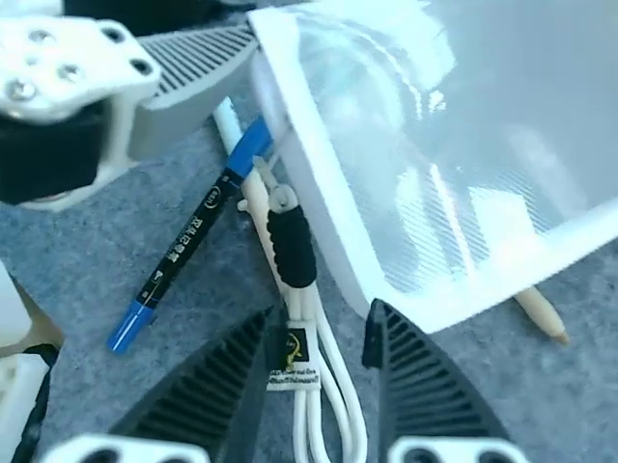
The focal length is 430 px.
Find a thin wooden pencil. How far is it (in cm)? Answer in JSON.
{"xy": [540, 313], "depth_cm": 20.0}
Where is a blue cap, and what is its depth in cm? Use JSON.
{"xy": [130, 327], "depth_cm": 19.9}
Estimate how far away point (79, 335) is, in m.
0.205
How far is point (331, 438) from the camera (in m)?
0.192
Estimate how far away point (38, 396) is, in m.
0.192
